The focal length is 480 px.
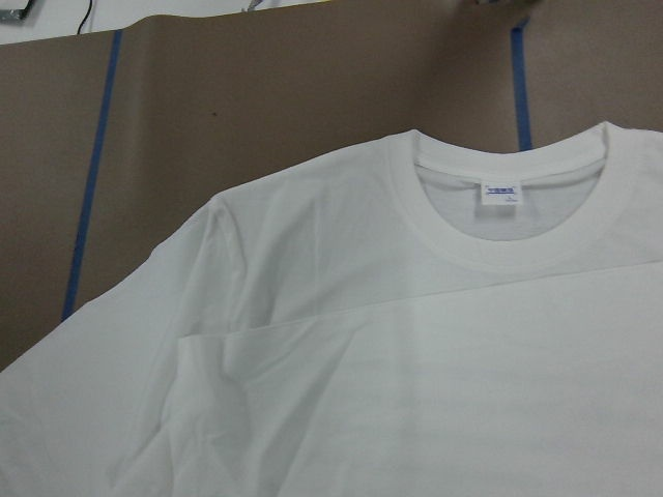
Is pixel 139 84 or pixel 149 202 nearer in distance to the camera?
pixel 149 202

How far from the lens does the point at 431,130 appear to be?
413 millimetres

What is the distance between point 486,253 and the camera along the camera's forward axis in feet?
1.228

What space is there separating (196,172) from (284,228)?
0.346ft

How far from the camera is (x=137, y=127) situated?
18.51 inches

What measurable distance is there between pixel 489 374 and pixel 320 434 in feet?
0.433

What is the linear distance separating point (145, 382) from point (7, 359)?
138 millimetres

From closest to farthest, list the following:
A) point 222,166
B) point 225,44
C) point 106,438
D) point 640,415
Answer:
1. point 640,415
2. point 106,438
3. point 222,166
4. point 225,44

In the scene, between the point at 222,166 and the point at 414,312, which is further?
the point at 222,166

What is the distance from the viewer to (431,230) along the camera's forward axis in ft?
1.270

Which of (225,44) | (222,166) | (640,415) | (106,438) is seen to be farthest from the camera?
(225,44)

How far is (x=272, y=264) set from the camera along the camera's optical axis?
403 mm

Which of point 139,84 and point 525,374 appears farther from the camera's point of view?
point 139,84

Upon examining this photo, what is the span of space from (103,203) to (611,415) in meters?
0.454

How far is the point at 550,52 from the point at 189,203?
34.5cm

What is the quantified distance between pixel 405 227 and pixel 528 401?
15.7cm

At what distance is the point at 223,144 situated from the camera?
1.468 feet

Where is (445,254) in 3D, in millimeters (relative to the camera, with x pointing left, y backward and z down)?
(-90, -380, 6)

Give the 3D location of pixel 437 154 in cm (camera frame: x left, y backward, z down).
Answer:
(-8.9, -40.5, -7.8)

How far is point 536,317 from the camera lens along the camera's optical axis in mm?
353

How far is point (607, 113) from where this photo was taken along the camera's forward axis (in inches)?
15.33

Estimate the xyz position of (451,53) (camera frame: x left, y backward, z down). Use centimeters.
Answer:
(-10.6, -43.0, -17.4)

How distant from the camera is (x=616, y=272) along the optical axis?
35.2cm
